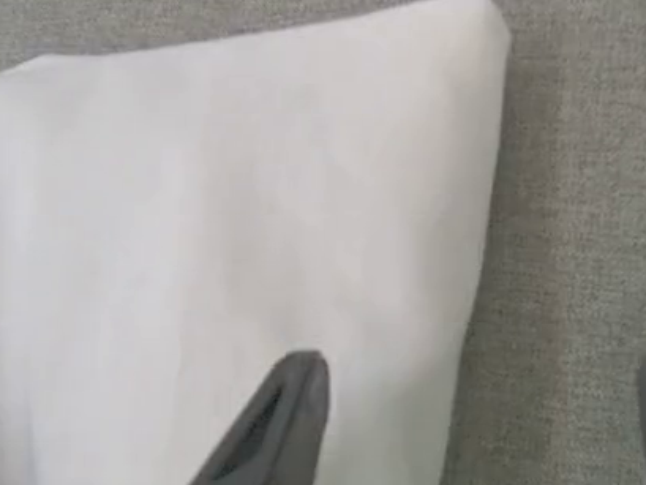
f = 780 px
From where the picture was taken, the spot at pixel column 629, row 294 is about 14.2 cm away.
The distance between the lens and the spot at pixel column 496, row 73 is 15.1 cm.
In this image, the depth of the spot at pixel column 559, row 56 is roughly 16.1 cm.
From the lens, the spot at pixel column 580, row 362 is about 14.4 cm away.
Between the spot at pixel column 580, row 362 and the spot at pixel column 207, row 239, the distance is 7.6 cm.
